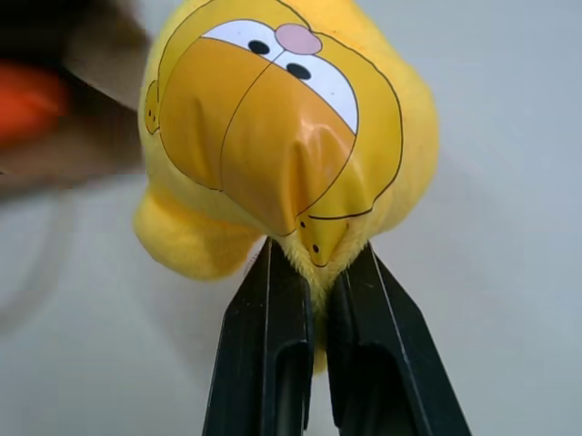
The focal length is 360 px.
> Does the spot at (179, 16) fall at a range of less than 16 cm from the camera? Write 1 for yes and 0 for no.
1
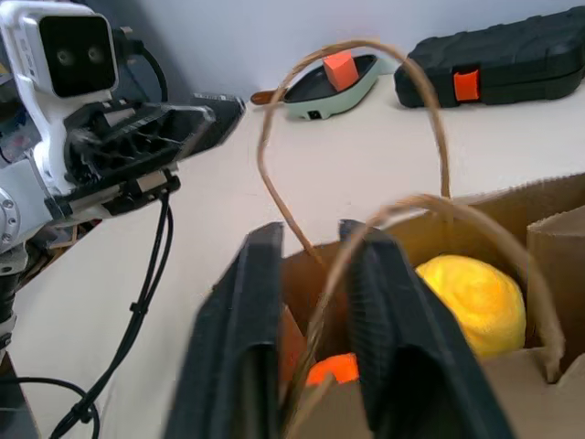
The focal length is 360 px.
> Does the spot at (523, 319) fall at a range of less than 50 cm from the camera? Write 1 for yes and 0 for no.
1
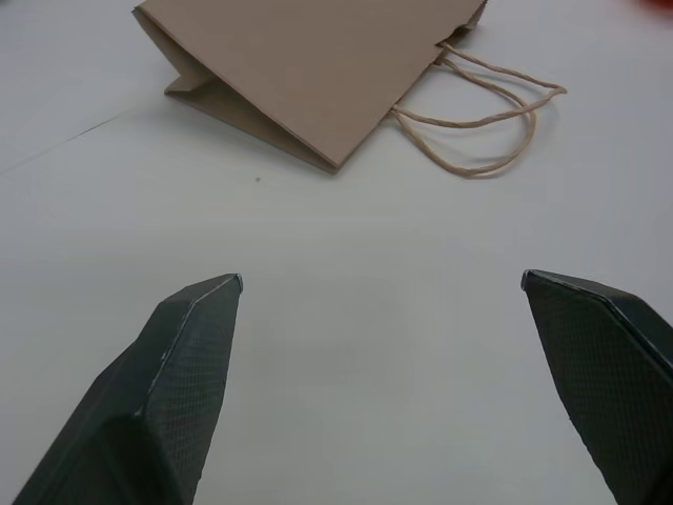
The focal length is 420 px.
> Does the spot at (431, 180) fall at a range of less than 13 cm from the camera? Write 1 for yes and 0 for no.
0
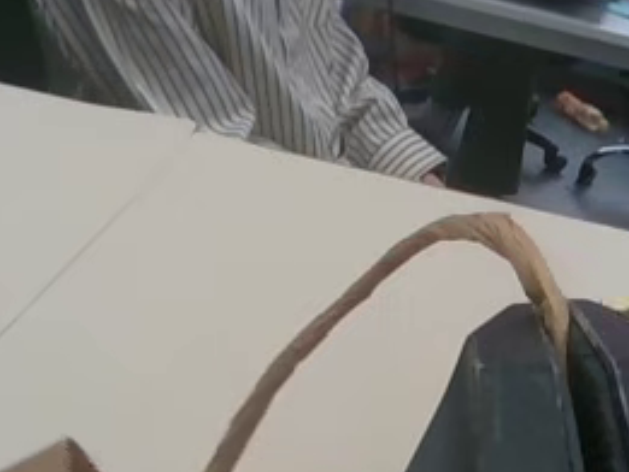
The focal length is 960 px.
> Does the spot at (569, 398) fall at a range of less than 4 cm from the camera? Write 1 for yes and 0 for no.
0
